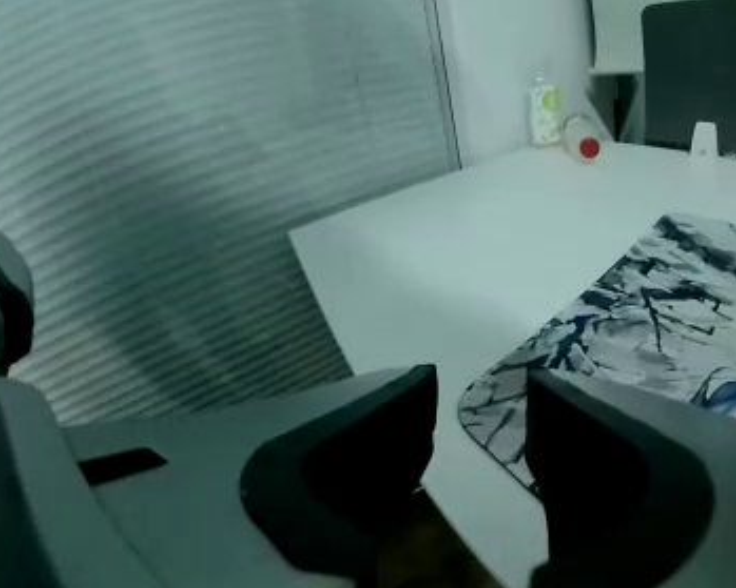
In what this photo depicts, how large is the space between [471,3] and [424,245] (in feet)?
1.53

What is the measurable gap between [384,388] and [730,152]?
1.885ft

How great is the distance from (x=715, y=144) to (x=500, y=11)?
459 mm

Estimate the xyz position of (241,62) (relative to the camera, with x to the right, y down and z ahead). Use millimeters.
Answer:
(-198, -302, 380)

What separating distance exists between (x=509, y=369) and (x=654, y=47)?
21.22 inches

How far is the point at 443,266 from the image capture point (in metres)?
0.28

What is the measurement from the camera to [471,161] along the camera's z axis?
53.9 cm

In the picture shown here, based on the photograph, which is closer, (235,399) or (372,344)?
(372,344)

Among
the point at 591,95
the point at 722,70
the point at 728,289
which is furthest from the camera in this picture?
the point at 591,95

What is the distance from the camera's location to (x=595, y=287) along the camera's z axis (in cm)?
18.8

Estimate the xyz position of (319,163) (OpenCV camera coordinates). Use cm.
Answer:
(-8.2, -19.6, 48.1)

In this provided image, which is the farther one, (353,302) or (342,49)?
(342,49)

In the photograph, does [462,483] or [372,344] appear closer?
[462,483]

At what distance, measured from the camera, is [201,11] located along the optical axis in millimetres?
331

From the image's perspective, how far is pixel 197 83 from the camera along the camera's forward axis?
0.38 m

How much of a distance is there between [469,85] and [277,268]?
45.4 centimetres

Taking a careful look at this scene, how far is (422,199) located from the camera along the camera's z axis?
0.43 meters

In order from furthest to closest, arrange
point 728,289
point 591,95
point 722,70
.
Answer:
point 591,95, point 722,70, point 728,289

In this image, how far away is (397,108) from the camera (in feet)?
1.56

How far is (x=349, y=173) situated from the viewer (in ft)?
1.65

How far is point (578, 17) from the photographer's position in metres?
0.44

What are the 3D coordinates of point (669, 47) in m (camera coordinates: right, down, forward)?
(0.428, -0.350, 0.234)

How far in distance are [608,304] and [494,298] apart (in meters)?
0.08
